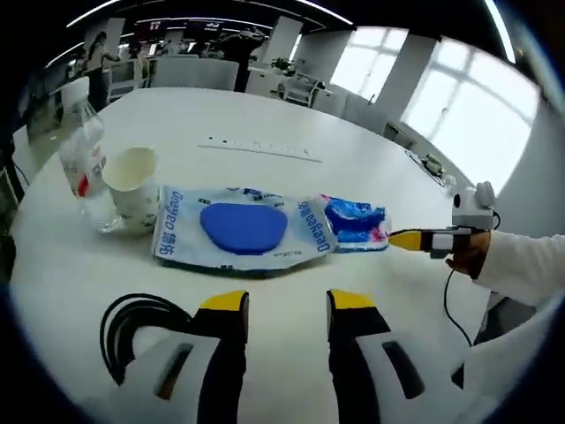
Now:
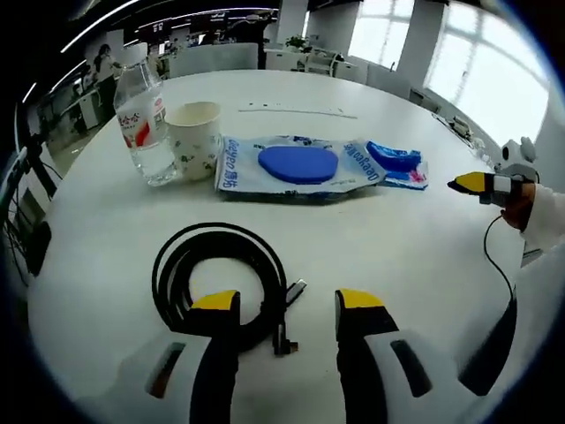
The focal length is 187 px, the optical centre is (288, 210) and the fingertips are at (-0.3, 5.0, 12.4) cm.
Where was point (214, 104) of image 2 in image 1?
[154, 155]
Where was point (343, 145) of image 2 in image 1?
[298, 202]
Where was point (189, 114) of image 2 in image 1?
[126, 170]
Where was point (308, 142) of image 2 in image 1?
[258, 197]
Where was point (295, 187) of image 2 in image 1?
[233, 260]
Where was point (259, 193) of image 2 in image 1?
[195, 265]
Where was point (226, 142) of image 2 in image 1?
[168, 195]
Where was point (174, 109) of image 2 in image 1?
[114, 158]
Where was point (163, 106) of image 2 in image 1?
[102, 155]
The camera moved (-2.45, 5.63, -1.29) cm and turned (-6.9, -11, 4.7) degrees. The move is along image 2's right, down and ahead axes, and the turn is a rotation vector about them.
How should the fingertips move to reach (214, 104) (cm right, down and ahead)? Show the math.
In image 1: (154, 155)
Lens distortion: too large to triangulate
Estimated depth ≈ 17.7 cm
Right of the camera ≈ -8.5 cm
Down from the camera ≈ -12.1 cm
Offset = (right, down, depth) - fingertips = (-8.5, -12.1, 17.7) - (-0.3, 5.0, 12.4) = (-8.2, -17.1, 5.3) cm
Would the fingertips close on that exact spot? no
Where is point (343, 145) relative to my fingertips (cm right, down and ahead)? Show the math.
In image 1: (298, 202)
Lens distortion: too large to triangulate
Estimated depth ≈ 27.6 cm
Right of the camera ≈ 8.9 cm
Down from the camera ≈ -10.4 cm
Offset = (right, down, depth) - fingertips = (8.9, -10.4, 27.6) - (-0.3, 5.0, 12.4) = (9.2, -15.4, 15.2) cm
Would the fingertips close on that exact spot? no
